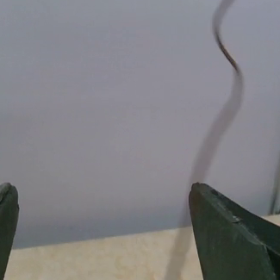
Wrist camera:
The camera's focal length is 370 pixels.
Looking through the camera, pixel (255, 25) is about 75.5 centimetres away.
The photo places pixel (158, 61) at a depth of 72.1 centimetres.
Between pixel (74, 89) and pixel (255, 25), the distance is 38.1 centimetres.
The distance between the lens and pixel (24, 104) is 67.2 centimetres.
